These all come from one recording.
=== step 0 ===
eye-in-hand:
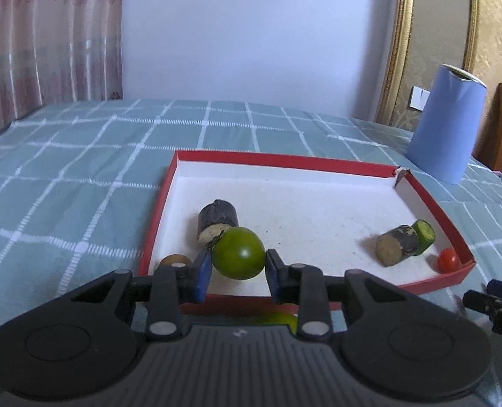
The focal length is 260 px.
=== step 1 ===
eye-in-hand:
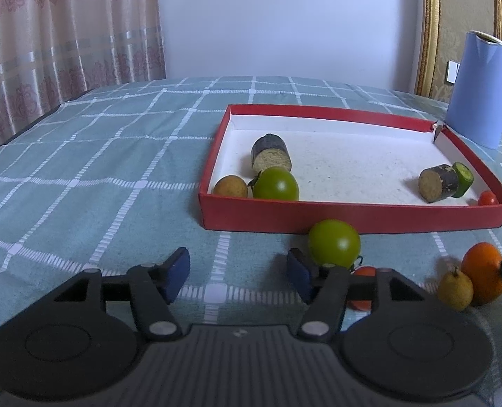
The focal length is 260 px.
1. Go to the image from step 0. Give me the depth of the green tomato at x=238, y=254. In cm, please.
approx. 15 centimetres
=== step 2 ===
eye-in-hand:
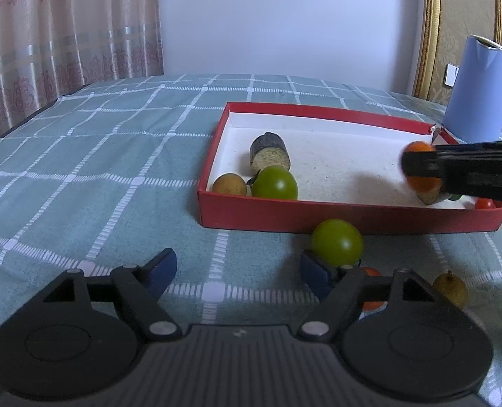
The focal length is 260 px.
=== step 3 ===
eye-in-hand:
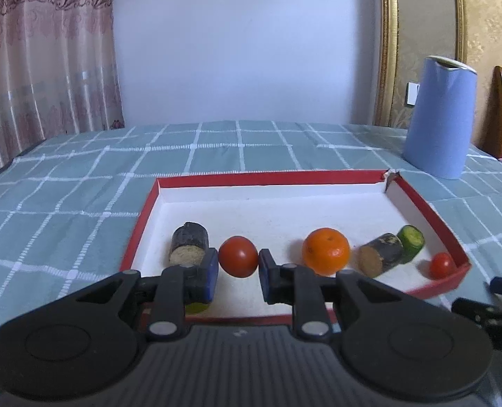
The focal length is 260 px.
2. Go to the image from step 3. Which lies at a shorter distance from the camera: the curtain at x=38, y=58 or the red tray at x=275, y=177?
the red tray
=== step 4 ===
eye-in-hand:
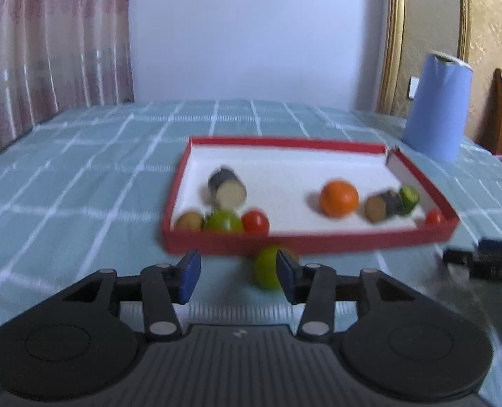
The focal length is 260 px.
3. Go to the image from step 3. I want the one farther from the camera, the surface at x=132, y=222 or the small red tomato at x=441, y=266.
the surface at x=132, y=222
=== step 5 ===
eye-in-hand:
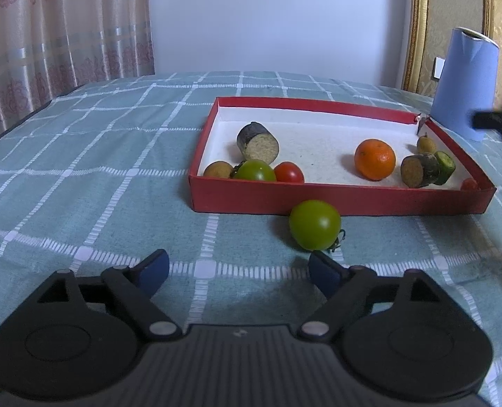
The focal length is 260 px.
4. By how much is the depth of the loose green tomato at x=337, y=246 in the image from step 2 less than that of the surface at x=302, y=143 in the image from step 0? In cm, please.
29 centimetres
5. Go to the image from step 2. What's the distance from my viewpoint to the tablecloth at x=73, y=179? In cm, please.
approx. 22 centimetres
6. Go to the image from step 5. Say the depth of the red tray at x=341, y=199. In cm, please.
approx. 18 centimetres
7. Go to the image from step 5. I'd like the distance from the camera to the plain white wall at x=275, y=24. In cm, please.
approx. 91 centimetres
